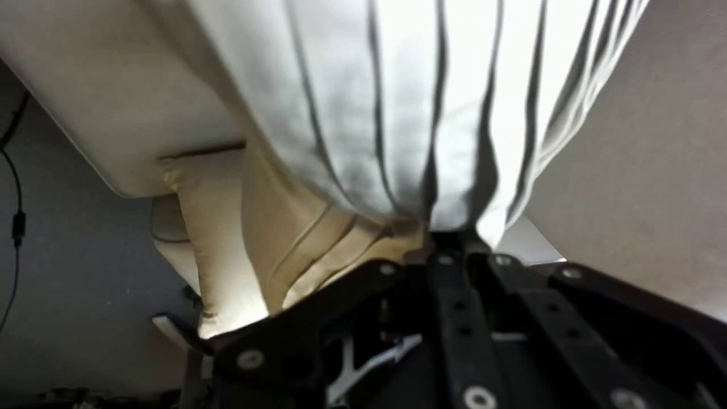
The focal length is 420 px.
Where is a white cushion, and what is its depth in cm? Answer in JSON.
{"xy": [203, 176], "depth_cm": 56.5}
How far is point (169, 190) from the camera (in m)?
0.646
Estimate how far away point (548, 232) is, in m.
0.585
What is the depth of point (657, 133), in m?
0.374
